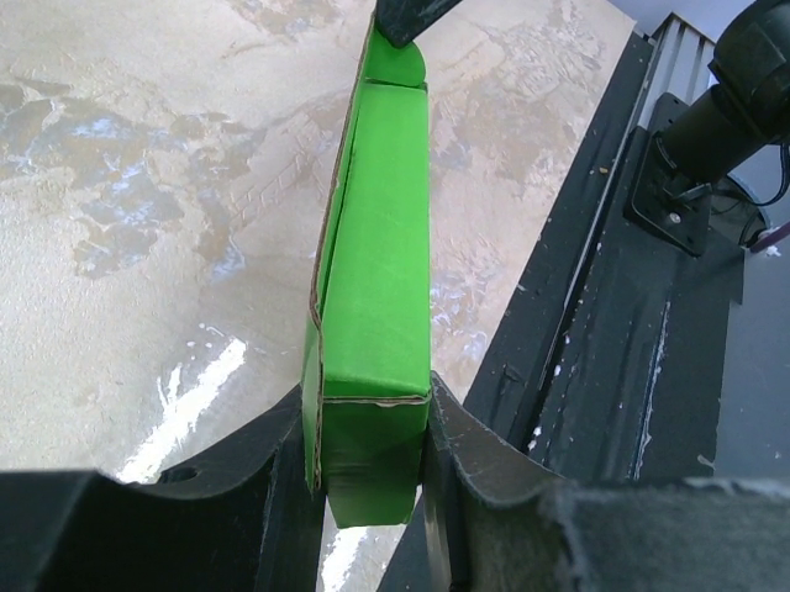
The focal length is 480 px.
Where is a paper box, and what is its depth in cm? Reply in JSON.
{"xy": [377, 273], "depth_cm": 11.1}
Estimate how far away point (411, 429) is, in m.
0.100
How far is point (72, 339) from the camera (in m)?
0.202
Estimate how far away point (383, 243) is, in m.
0.117
